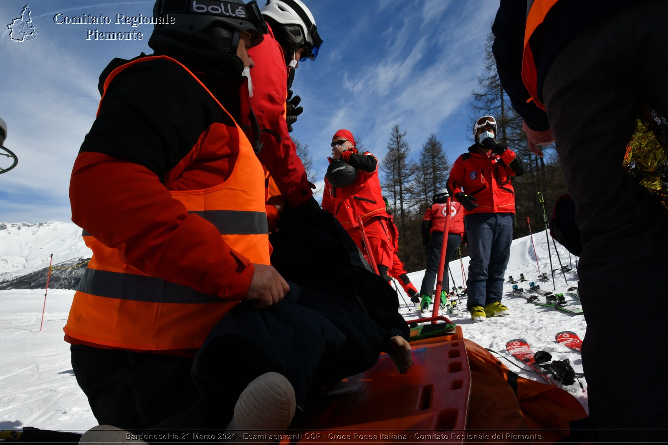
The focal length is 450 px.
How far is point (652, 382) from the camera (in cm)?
124.3
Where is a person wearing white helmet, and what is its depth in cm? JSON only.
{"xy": [487, 215], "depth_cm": 455.6}
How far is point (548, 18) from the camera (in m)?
1.418
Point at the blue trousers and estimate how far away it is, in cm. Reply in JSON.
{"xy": [487, 256], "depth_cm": 442.5}
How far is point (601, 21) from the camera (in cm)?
131.3
